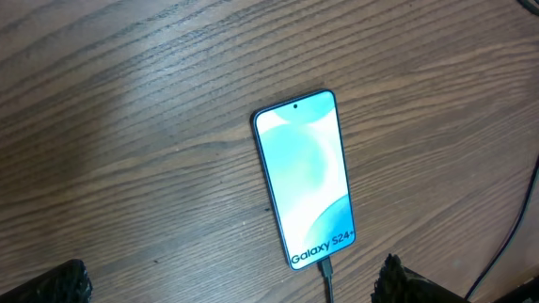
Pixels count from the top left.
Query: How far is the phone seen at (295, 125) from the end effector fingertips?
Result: From the fingertips, the distance to the phone seen at (295, 125) comes to 0.175 metres.
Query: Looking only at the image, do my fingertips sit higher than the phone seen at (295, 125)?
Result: No.
